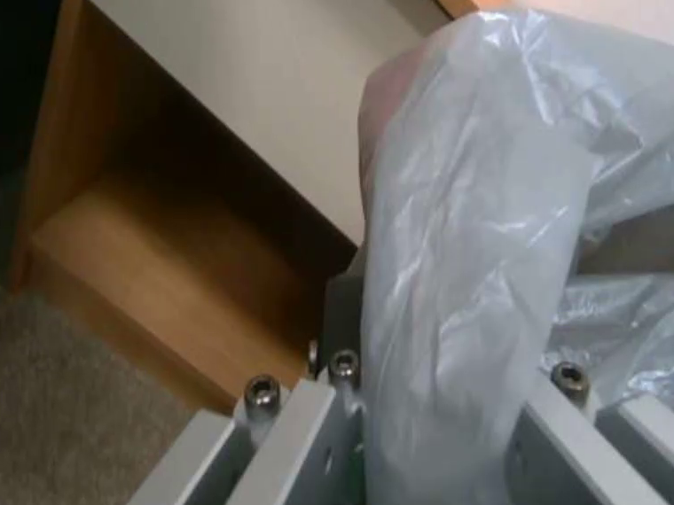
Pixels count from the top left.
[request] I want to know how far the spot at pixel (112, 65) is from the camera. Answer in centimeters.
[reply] Looks like 40.9 cm.
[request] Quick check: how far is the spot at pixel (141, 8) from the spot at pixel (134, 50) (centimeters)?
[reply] That's roughly 13.6 cm.
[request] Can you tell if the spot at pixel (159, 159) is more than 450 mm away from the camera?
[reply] yes
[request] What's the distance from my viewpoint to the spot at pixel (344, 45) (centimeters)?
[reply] Estimated at 29.4 cm.
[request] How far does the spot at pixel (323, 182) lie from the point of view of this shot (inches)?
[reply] That's 13.5 in.
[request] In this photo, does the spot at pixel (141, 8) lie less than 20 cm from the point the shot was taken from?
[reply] no
